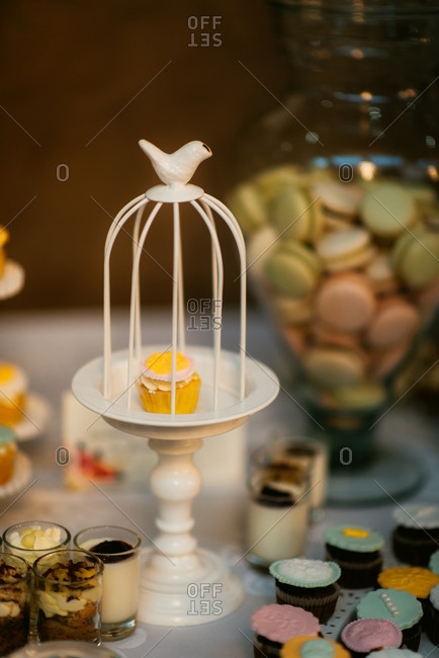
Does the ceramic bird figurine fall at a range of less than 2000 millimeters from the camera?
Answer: yes
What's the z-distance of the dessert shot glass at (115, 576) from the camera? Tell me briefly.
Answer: I'd say 950 millimeters.
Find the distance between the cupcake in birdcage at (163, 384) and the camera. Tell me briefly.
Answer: 968 millimeters.
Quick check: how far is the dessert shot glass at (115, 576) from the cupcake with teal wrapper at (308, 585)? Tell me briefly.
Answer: Around 132 millimeters.
